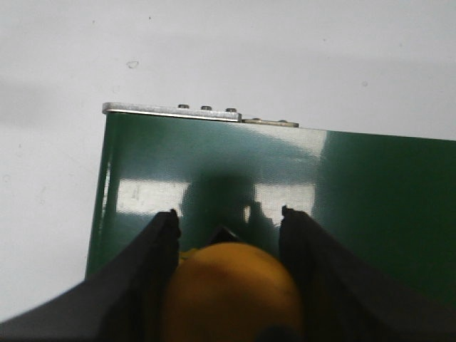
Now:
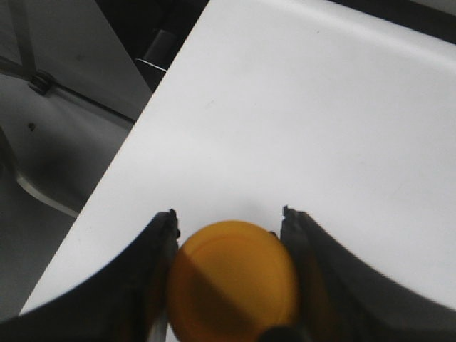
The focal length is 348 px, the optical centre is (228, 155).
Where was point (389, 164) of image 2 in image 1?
[13, 9]
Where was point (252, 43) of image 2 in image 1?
out of view
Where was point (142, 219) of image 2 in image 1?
out of view
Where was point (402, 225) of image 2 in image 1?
[27, 42]
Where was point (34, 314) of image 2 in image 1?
on the gripper
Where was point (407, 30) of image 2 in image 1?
out of view
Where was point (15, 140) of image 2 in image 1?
out of view
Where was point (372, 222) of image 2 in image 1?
[10, 47]
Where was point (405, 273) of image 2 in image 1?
[34, 68]
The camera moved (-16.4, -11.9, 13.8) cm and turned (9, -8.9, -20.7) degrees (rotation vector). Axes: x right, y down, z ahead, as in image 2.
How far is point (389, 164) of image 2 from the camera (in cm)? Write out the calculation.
Same point in image 1: (13, 9)
Lens distortion: small
Without the rotation = (13, 9) rotated by (-9, 8.9, 20.7) degrees = (138, 28)
Disparity in x = 138 − 389 = -251 px
Pixels from centre = 138 − 228 = -90 px
Depth = (focal length × move right − pixels from centre × move ahead) / disparity = (348 × (-16.4) − (-90) × 13.8) / (-251) = (-5707.2 − (-1242)) / (-251) = -4465.2 / (-251) = 17.8 cm
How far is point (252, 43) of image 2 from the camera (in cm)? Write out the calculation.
Same point in image 1: out of view, so can't triangulate
Depth ≈ 20.7 cm
